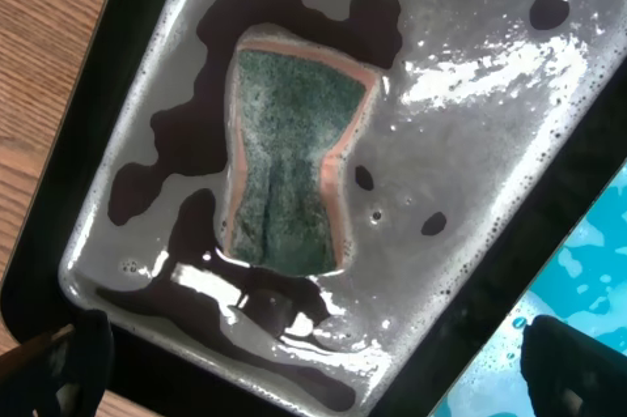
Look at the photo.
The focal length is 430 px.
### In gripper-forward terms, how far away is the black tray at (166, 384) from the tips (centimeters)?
6.9 centimeters more.

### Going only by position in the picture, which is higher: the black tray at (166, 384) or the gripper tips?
In the picture, the gripper tips appear higher than the black tray at (166, 384).

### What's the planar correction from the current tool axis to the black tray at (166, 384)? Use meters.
Go 0.073 meters to the left and 0.104 meters down.

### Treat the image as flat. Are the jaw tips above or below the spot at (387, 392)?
In the image, the jaw tips are above the spot at (387, 392).

